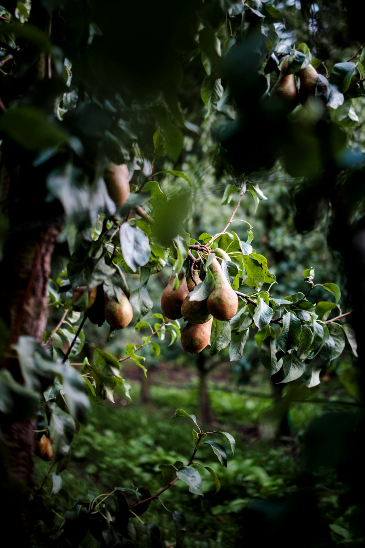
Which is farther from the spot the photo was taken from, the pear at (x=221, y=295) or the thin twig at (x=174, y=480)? The thin twig is the farther one.
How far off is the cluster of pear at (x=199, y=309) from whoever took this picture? 70.1 cm from the camera.
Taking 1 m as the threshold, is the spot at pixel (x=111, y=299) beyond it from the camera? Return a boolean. false
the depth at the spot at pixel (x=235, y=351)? Maybe 80.4 cm.
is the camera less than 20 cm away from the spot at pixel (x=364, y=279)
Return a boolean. false
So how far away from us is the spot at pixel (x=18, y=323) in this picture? Somewhere near 53.3 cm.
